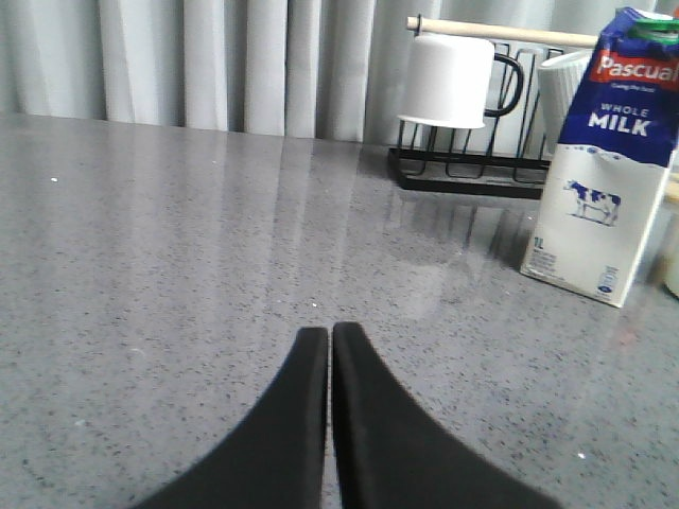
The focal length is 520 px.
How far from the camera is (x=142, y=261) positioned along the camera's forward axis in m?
0.379

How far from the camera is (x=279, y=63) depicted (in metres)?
0.723

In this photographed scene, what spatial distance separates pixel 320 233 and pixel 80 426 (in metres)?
0.257

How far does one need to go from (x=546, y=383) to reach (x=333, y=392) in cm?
24.1

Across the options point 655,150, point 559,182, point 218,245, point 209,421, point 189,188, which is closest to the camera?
point 209,421

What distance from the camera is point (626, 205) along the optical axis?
0.366 m

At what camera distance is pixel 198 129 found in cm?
73.8

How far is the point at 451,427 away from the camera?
260 mm

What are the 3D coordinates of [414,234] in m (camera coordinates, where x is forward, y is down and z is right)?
(0.475, 0.003, 0.068)

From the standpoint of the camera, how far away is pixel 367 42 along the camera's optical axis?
2.401ft

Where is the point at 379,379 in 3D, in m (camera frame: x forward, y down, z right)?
(0.090, 0.026, 0.007)

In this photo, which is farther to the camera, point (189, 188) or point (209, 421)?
point (189, 188)

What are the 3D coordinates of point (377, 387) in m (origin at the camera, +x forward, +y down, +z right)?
(0.087, 0.026, 0.006)

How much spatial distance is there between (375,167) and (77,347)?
44.6 centimetres

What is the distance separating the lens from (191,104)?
738 mm

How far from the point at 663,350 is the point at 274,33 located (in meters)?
0.581

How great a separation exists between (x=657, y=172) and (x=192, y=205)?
375 mm

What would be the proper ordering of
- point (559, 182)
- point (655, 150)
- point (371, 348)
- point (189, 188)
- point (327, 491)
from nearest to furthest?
point (371, 348) < point (327, 491) < point (655, 150) < point (559, 182) < point (189, 188)

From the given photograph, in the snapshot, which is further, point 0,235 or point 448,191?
point 448,191

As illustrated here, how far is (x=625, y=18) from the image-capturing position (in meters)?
0.349

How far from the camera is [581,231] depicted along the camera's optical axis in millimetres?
388

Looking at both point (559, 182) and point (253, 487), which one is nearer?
point (253, 487)

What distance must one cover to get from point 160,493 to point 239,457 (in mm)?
11
